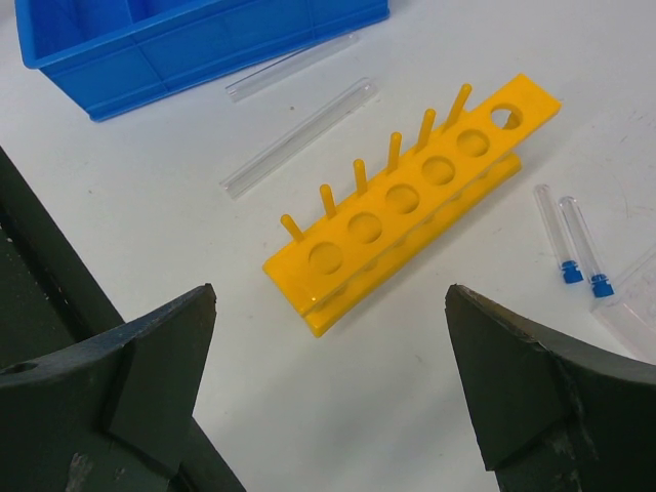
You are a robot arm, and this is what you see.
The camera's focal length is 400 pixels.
Laterally, the blue tray at x=119, y=55 lies away from the gripper tips by 192 millimeters to the left.
Laterally, the yellow holed plastic tube rack at x=370, y=235 lies away from the gripper tips by 26 millimeters to the right.
In the pointing direction, the distance still to close between the jaws and the yellow holed plastic tube rack at x=370, y=235 is 92 millimeters.
Only counting the approach direction, the blue tray at x=119, y=55 is forward of the fingertip plane by 282 millimeters.
